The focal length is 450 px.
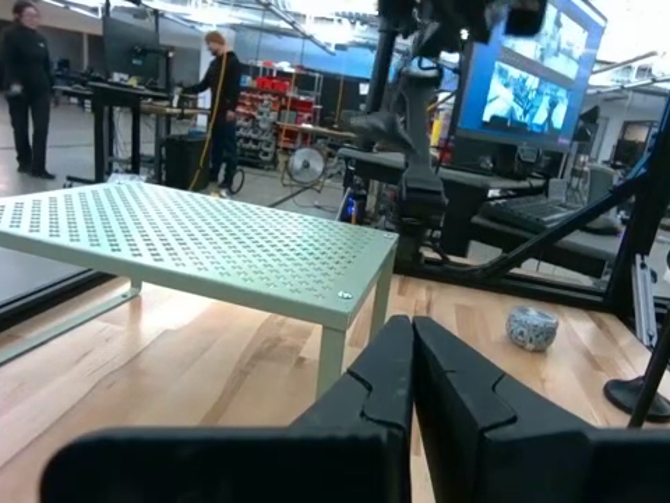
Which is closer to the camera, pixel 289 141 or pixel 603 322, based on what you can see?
pixel 603 322

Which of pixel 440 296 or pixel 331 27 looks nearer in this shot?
pixel 440 296

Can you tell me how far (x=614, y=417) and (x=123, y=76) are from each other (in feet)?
11.369

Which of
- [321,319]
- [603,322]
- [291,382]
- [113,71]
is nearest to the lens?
[321,319]

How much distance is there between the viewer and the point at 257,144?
159.41 inches

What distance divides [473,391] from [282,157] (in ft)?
13.398

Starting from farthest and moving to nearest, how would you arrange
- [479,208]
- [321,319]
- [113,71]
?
[113,71] → [479,208] → [321,319]

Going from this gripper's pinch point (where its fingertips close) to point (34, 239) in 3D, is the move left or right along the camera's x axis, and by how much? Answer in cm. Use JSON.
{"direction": "left", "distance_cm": 22.6}

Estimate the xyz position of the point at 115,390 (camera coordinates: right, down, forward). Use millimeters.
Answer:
(-189, 120, 403)

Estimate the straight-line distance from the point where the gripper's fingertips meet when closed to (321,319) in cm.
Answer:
17.7

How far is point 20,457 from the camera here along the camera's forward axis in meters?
0.328

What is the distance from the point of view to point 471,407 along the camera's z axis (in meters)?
0.062

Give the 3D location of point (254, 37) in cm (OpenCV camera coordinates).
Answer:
(-66.7, -180.0, 386.4)

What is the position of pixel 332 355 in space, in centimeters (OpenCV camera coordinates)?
(-0.1, 6.5, 28.5)

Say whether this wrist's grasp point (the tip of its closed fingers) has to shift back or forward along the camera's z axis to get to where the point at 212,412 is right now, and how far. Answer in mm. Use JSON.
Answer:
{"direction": "forward", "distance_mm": 282}

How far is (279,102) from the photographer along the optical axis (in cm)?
395.0

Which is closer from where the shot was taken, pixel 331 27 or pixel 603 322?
pixel 603 322

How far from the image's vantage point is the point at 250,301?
0.296 meters

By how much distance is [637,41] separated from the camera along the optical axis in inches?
109.67

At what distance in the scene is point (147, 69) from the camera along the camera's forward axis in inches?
123.73

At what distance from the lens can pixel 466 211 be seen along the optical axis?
99.7 centimetres

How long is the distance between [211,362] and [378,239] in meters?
0.205

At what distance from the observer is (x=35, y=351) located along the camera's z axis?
1.444ft

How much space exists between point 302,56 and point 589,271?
11.598ft

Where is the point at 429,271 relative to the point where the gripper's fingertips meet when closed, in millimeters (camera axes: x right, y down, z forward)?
(148, 16, 681)

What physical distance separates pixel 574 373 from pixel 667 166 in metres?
0.395

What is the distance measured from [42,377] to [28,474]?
0.364 ft
